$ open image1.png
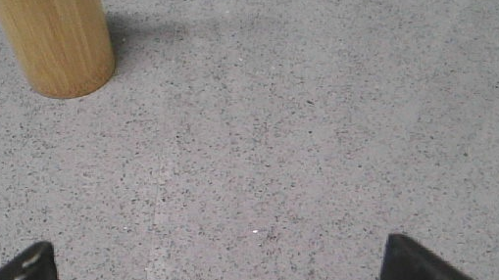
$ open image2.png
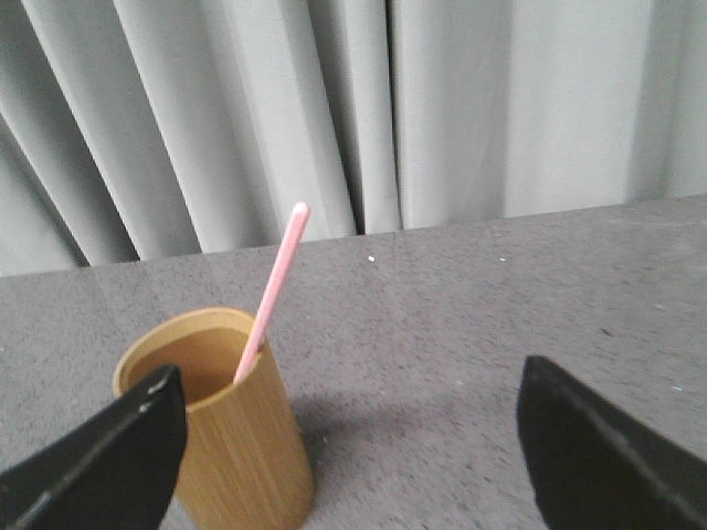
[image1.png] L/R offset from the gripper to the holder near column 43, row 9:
12.9 cm left
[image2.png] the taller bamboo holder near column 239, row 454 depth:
28.2 cm
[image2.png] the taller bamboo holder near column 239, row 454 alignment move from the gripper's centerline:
6.1 cm left, 12.6 cm down
